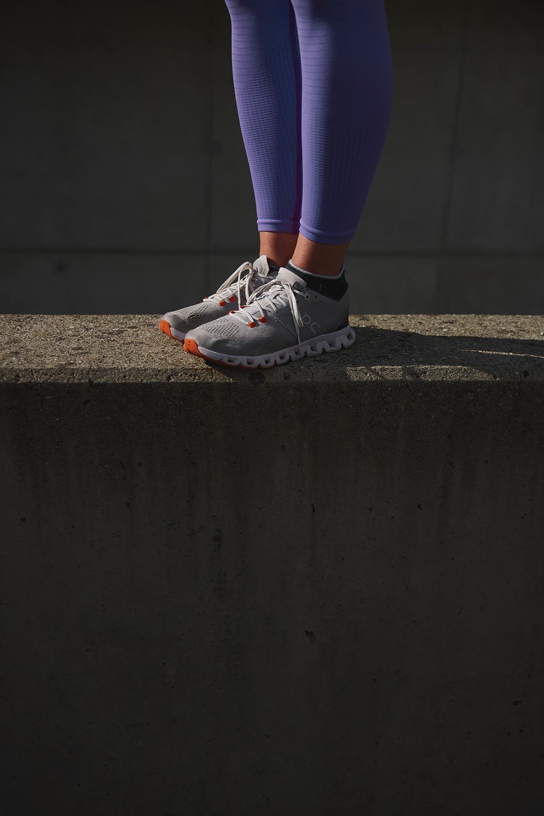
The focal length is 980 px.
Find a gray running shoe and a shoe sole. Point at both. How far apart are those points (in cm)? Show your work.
Gray running shoe: pixel (275, 325), depth ~ 143.8 cm
Shoe sole: pixel (281, 355), depth ~ 144.2 cm
Gap across the image ~ 4.4 cm
Depth gap = 144.2 - 143.8 = 0.4 cm
Total distance = sqrt(gap across the image**2 + depth gap**2) = sqrt(4.4**2 + 0.4**2) = 4.4 cm
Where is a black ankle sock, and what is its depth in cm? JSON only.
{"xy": [322, 282], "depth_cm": 149.6}
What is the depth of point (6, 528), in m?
1.449
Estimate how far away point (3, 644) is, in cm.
149.6
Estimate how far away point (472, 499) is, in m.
1.499
